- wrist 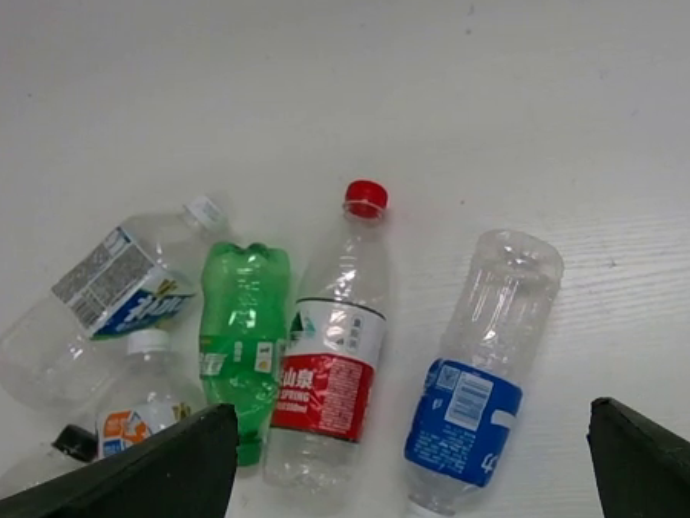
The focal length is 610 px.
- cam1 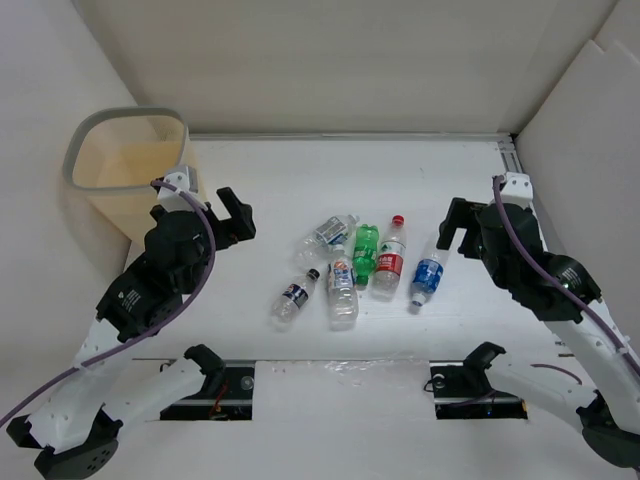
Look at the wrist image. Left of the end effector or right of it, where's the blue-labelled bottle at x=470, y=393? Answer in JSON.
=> {"value": "right"}
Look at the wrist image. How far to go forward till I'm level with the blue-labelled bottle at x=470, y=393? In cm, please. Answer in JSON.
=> {"value_cm": 13.3}
